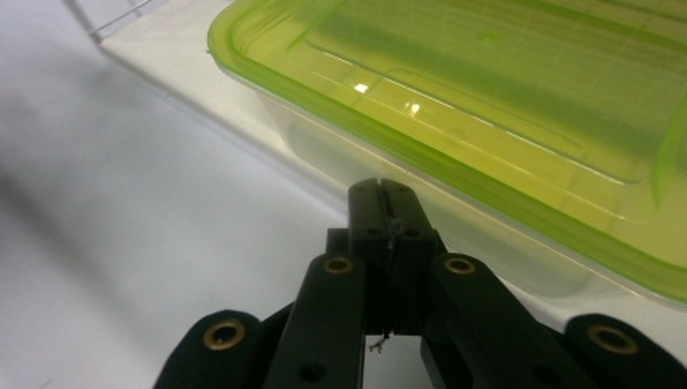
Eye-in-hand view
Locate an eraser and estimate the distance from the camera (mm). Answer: no eraser in view
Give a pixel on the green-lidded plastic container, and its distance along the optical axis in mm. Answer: (486, 122), 169 mm
